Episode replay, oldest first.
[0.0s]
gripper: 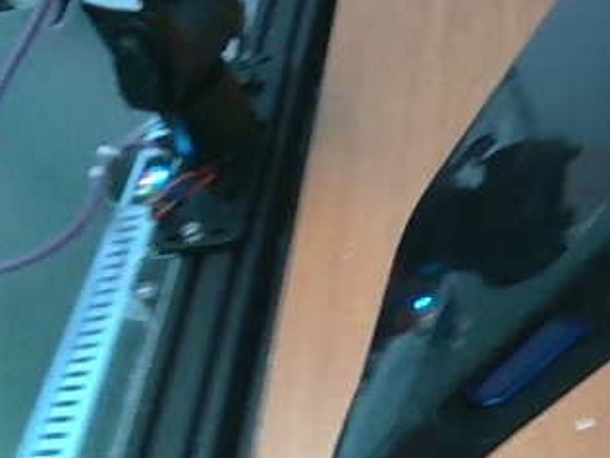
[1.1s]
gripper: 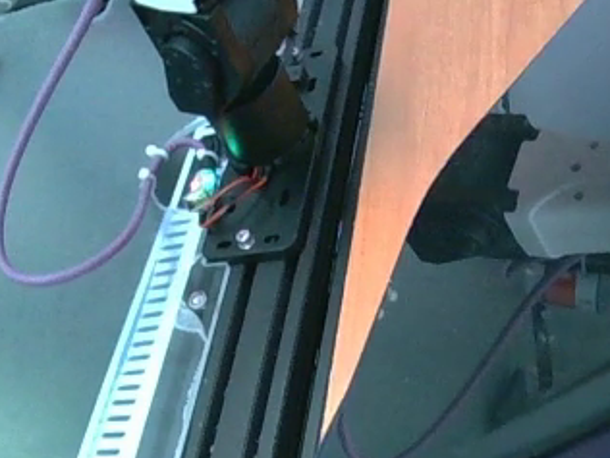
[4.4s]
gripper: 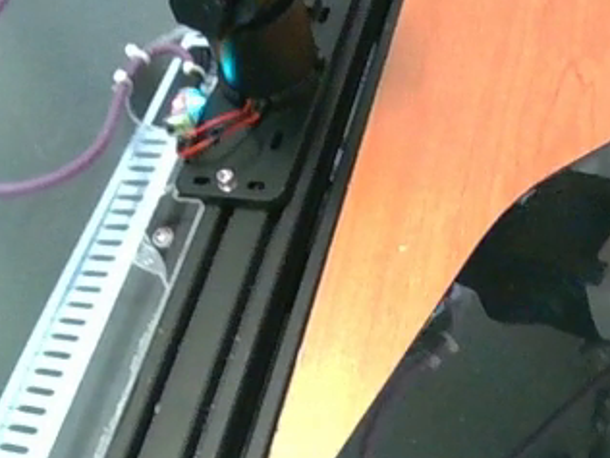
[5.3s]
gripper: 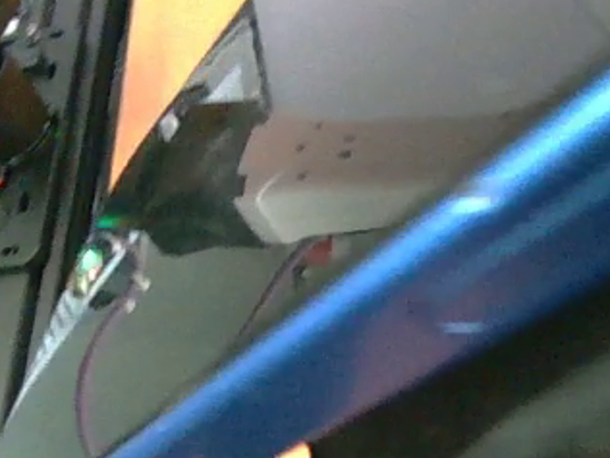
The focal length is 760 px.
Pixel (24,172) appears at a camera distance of 49 cm.
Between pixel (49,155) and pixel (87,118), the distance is 4 cm.
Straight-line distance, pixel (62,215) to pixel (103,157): 5 cm.
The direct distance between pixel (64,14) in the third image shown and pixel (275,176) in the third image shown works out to 26 cm.
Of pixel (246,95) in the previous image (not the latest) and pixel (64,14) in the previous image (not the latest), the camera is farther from pixel (64,14) in the previous image (not the latest).
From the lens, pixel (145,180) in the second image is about 58 cm away.
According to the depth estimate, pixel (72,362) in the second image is 51 cm from the camera.
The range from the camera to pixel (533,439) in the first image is 35 cm.
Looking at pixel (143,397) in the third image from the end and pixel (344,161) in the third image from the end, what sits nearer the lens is pixel (143,397) in the third image from the end.
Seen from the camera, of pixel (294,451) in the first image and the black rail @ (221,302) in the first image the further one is the black rail @ (221,302) in the first image.
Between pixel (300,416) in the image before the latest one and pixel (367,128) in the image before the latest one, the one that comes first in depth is pixel (300,416) in the image before the latest one.
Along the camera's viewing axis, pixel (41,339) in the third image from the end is 54 cm out.
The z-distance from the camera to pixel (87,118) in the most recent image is 52 cm.
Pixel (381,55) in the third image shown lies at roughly 51 cm from the camera.
